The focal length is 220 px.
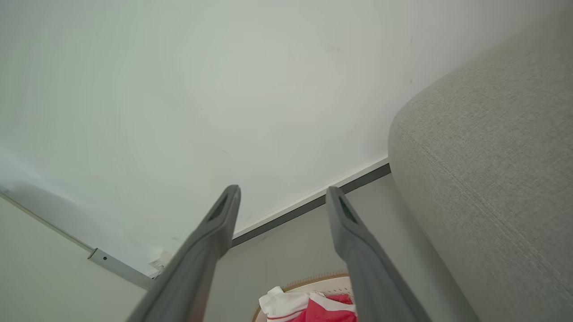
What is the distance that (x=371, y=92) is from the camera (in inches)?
23.25

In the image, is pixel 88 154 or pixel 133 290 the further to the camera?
pixel 133 290

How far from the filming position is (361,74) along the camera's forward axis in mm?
564

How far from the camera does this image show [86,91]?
23.14 inches

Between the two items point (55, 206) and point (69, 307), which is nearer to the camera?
point (69, 307)

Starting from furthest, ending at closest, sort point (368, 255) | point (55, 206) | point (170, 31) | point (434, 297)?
point (55, 206), point (170, 31), point (434, 297), point (368, 255)

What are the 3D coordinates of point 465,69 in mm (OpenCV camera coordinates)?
(278, -168, 320)

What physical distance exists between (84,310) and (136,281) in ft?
0.640

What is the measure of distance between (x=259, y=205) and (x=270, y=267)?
0.745ft

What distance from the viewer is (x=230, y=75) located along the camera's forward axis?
0.568 m

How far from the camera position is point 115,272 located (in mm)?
804

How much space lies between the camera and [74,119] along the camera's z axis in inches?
24.94

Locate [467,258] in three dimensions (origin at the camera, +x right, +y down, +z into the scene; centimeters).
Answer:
(19.8, 8.7, 22.7)

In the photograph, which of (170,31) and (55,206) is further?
(55,206)

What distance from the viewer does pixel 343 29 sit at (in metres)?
0.506

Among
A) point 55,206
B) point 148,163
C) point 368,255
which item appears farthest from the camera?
point 55,206

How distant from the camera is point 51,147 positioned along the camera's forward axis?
686mm

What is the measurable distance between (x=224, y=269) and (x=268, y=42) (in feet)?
2.725

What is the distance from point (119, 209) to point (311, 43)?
908 millimetres

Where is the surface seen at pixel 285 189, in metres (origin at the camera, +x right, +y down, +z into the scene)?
(0.001, 0.041, 0.788)

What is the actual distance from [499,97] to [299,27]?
0.431m

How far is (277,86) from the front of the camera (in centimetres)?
58.5

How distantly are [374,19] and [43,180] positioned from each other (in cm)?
119.5
